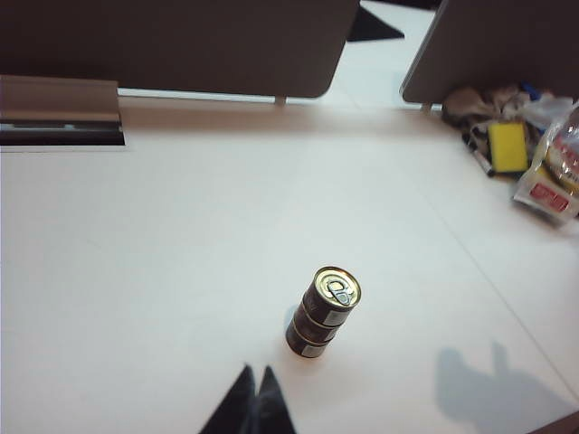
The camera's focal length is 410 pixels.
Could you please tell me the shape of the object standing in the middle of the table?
A cylinder

How far back from the lens is the gold pull-tab lid located at (336, 287) (meters)? Answer in a sentence.
That's 0.436 m.

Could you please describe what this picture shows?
The picture shows a dark can with a gold-coloured top on a white table, with dark panels along the far side, a cluster of assorted items and plastic packaging at the right, and the dark tips of a gripper at the bottom.

Between the spot at pixel (204, 374) and the spot at pixel (363, 246), which is at greater depth? Answer in a sentence.
The more distant is the spot at pixel (363, 246).

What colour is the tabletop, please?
The tabletop is white.

Tell me whether the spot at pixel (200, 369) is closer to the camera than the spot at pixel (473, 197). Write 1 for yes and 0 for no.
1

